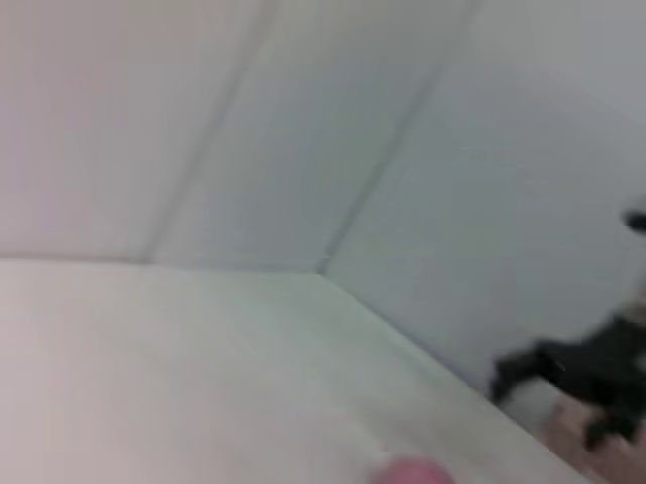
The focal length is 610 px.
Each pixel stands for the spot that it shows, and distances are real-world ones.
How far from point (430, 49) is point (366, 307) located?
17.10 inches

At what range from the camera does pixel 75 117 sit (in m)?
0.527

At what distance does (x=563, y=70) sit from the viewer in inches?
36.73

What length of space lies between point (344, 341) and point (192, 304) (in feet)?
0.801

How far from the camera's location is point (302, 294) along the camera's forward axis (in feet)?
2.940

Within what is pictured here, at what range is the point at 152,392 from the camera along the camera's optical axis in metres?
0.476

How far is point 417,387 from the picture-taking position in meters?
0.816

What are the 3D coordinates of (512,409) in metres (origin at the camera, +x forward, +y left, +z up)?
(0.965, -0.305, -0.258)

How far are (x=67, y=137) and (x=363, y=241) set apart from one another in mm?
605

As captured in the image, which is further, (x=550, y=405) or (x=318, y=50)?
(x=550, y=405)

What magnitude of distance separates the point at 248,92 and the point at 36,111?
0.256m

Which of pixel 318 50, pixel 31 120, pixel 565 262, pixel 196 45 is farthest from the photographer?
pixel 565 262

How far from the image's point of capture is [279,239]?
93.0 centimetres

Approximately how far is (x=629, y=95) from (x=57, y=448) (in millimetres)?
871

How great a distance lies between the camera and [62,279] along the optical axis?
0.550 metres

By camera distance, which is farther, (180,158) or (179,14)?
(180,158)

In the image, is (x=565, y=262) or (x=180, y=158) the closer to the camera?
(x=180, y=158)

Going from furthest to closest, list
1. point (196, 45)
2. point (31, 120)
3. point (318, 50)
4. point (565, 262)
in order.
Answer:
point (565, 262)
point (318, 50)
point (196, 45)
point (31, 120)

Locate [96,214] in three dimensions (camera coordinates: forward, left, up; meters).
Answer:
(0.610, 0.217, 0.030)

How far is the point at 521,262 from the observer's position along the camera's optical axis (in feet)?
3.120

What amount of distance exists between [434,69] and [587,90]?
0.769 feet

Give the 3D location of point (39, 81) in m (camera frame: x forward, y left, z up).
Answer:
(0.482, 0.214, 0.127)

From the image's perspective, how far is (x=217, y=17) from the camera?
594 millimetres
